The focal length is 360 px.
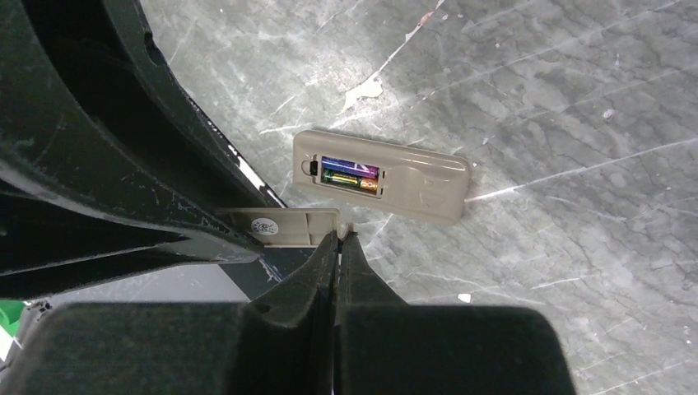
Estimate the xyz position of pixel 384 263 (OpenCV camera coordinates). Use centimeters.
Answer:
(2.5, 5.7, 30.0)

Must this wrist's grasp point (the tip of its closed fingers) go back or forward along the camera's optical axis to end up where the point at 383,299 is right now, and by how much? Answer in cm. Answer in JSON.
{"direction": "back", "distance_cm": 7.1}

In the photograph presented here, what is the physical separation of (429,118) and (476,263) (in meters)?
0.114

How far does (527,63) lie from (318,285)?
19.4cm

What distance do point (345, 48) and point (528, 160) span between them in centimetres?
14.4

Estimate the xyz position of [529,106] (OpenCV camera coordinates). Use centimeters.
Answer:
(10.7, -5.5, 21.9)

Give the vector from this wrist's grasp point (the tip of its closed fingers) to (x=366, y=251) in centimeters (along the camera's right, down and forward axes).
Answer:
(1.5, 2.8, 15.3)

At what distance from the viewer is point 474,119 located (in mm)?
233

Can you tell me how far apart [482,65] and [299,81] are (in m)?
0.132

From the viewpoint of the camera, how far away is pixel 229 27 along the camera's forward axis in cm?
27.9

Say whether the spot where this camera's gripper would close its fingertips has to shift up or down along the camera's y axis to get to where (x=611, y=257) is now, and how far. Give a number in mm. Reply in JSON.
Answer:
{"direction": "down", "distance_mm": 22}

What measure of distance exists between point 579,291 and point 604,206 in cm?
6.4

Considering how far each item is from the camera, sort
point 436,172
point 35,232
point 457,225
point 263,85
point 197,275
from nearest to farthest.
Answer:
1. point 35,232
2. point 436,172
3. point 457,225
4. point 263,85
5. point 197,275

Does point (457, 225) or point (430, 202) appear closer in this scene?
point (430, 202)

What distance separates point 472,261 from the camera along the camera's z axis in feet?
0.881

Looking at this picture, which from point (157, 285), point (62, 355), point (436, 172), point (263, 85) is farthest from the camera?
point (157, 285)

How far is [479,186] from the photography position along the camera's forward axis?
0.247 meters

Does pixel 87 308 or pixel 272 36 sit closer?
pixel 87 308

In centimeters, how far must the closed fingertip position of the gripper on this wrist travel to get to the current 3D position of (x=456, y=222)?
12.2

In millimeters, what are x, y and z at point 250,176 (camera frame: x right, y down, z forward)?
(-94, -17, 321)

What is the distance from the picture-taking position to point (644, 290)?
22.9 cm

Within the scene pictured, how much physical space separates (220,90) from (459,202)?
0.217 metres

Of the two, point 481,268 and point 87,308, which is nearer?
point 87,308

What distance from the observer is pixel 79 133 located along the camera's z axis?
70 millimetres

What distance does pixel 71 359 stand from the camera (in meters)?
0.030

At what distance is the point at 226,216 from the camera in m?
0.140

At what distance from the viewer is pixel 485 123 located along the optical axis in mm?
232
